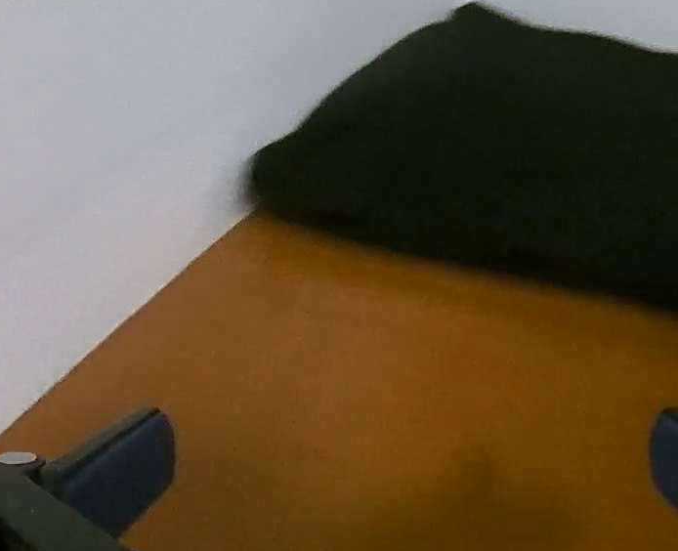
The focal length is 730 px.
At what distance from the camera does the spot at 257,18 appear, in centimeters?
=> From the viewpoint of this photo, the spot at 257,18 is 39.8 centimeters away.
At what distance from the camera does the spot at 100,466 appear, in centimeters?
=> From the viewpoint of this photo, the spot at 100,466 is 11.0 centimeters away.
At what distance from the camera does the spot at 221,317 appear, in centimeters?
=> From the viewpoint of this photo, the spot at 221,317 is 34.4 centimeters away.
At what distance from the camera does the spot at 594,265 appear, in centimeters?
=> From the viewpoint of this photo, the spot at 594,265 is 33.1 centimeters away.
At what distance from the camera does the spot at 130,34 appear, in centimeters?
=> From the viewpoint of this photo, the spot at 130,34 is 32.1 centimeters away.
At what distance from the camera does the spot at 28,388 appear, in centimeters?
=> From the viewpoint of this photo, the spot at 28,388 is 30.9 centimeters away.
